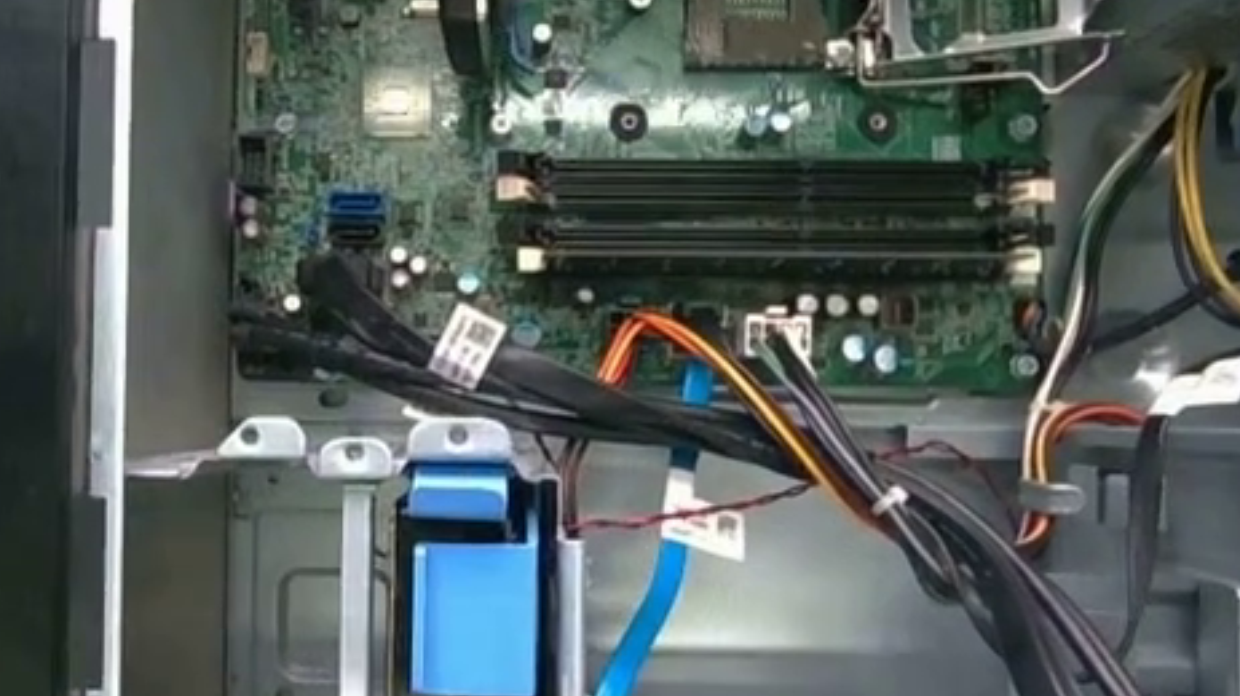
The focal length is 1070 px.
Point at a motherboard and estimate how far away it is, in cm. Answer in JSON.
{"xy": [686, 28], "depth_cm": 32.7}
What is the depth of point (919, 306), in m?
0.320
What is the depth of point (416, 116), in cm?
32.9
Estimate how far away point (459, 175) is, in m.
0.328
